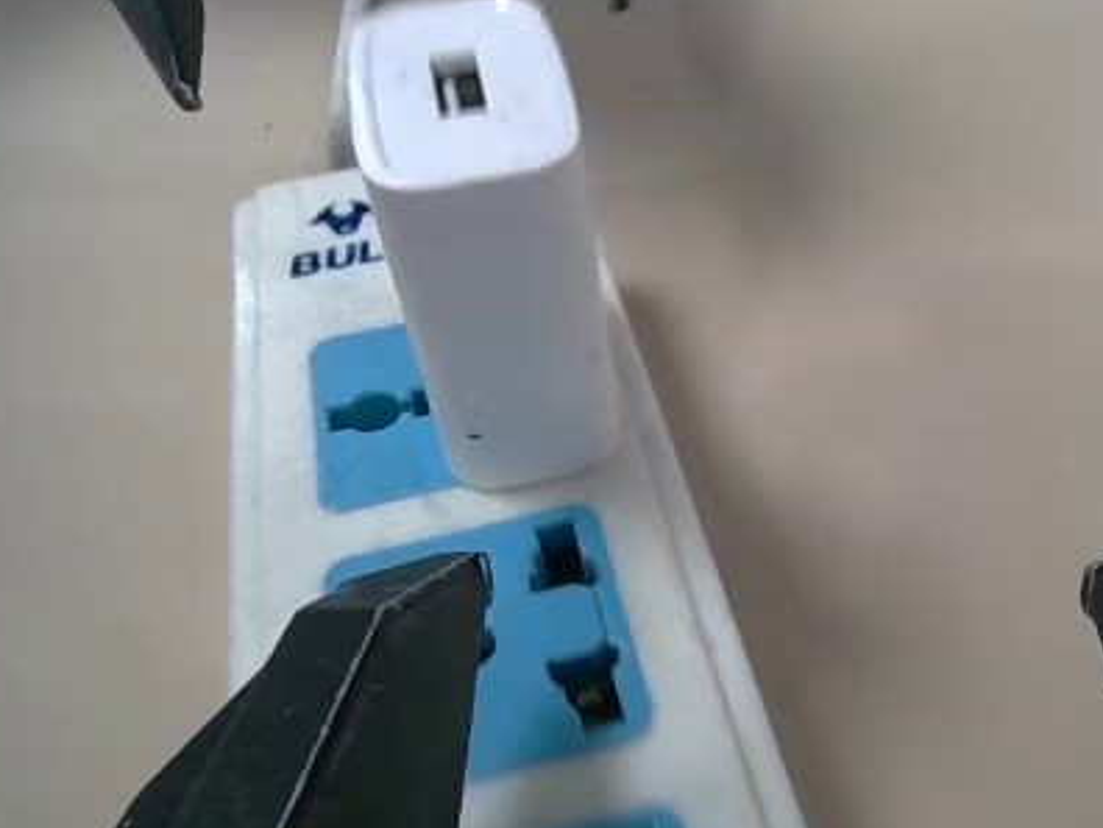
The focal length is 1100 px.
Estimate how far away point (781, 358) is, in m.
0.190
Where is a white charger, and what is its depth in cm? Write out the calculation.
Location: (480, 230)
Opposite edges: (385, 257), (591, 224)
Apparent span = √((591 − 385)² + (257 − 224)²) = 209 px
Actual span ≈ 2.3 cm
Depth = focal length × actual span / apparent span = 1100 × 2.3 / 209 = 12.1 cm
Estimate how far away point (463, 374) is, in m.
0.131
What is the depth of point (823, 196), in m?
0.221
